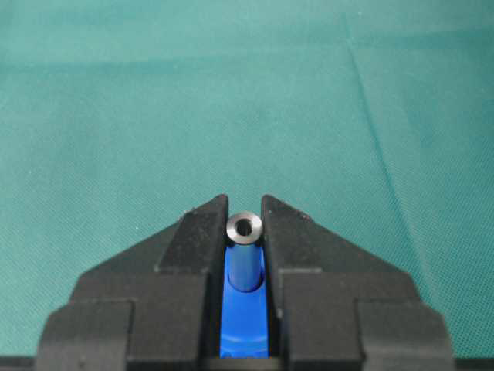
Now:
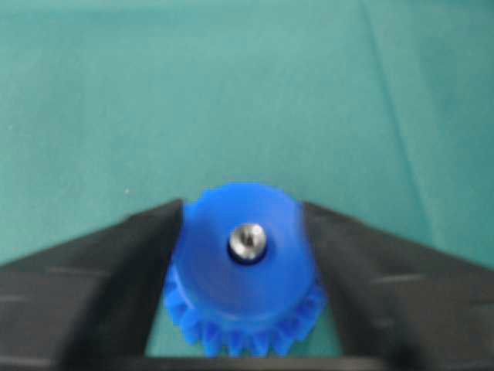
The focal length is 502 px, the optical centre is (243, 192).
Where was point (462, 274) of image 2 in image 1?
on the gripper
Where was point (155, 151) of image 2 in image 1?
[162, 191]
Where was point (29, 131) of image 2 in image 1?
[47, 174]
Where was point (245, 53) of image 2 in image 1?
[243, 99]
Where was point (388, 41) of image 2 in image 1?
[374, 84]
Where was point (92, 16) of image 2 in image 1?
[102, 68]
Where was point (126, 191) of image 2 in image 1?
[136, 228]
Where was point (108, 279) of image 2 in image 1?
on the gripper
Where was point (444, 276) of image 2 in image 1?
on the gripper
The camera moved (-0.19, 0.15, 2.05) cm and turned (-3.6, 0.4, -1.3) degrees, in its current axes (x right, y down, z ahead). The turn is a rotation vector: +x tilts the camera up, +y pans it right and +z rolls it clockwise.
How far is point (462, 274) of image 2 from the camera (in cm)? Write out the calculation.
Match in image 1: it moves with the camera, so can't triangulate
Depth by eye: about 9.6 cm
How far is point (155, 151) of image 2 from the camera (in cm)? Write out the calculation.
Match in image 1: (162, 191)
Lens distortion: small
Without the rotation = (162, 191) rotated by (3.6, -0.4, 1.3) degrees = (159, 158)
Shift in y = 158 - 151 = 7 px, too small to triangulate
Depth by eye: about 23.6 cm
